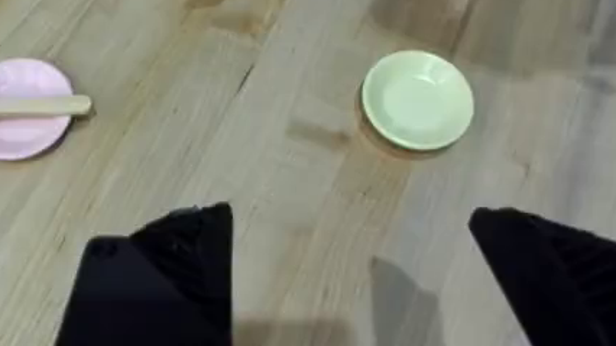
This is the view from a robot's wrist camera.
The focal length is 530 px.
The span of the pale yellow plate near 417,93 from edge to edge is 0.079 meters.
